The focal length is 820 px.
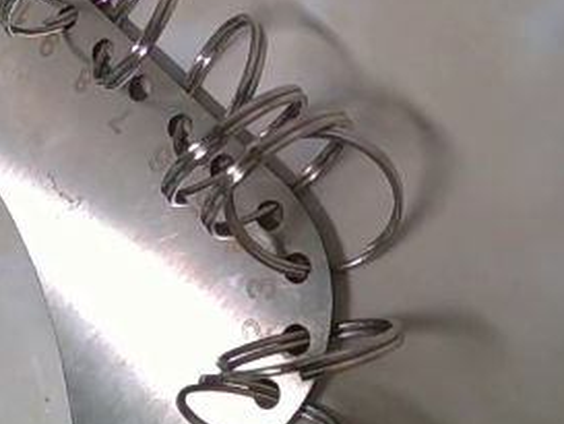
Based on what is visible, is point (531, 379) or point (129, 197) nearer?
point (531, 379)

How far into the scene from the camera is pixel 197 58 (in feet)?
0.403

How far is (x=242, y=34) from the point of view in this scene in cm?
12.2

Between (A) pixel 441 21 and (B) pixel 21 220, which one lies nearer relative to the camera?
(A) pixel 441 21

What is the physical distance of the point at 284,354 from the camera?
0.362 ft

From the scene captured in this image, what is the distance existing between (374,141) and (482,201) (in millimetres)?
17

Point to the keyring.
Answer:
[48, 249]

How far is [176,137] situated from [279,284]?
1.12 inches

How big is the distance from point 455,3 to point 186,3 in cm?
4.2

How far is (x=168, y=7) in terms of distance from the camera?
0.414ft

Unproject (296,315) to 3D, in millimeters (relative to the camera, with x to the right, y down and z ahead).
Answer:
(2, 14, 110)

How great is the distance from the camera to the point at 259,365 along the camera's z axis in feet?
0.366

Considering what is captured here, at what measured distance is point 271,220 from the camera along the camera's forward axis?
0.374 feet

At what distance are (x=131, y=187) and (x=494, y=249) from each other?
5.5 centimetres

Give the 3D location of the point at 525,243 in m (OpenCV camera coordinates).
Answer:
(0.030, 0.004, 0.101)

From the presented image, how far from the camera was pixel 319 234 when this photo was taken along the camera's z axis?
11.1 centimetres

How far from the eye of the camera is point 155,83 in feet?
0.412
